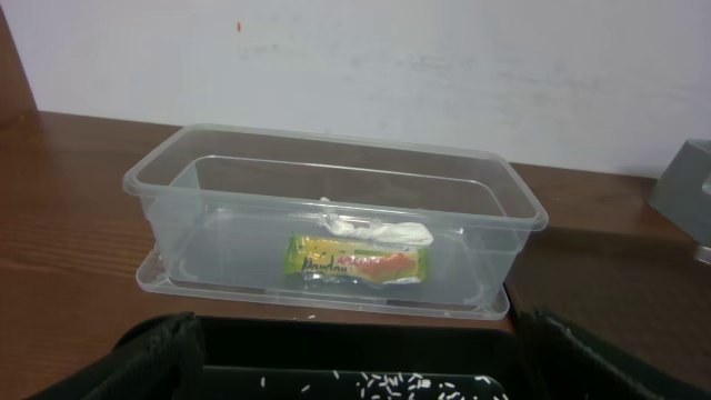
Along the viewing direction, how far away is the point at (556, 212) in millimetres? Format: JSON
Answer: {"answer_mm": 483}
Along the viewing direction, how far away is the black tub near (332, 345) in millimetres? Format: JSON
Answer: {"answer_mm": 248}
Along the viewing direction, how far away is the point at (677, 47) in millimetres? Format: JSON
Answer: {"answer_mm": 513}
Along the viewing direction, how far away is the green-and-white wrapper near (358, 258) in millimetres? Format: JSON
Answer: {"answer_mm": 291}
Along the viewing direction, how far away is the point at (336, 196) in millimetres? Format: JSON
Answer: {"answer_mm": 396}
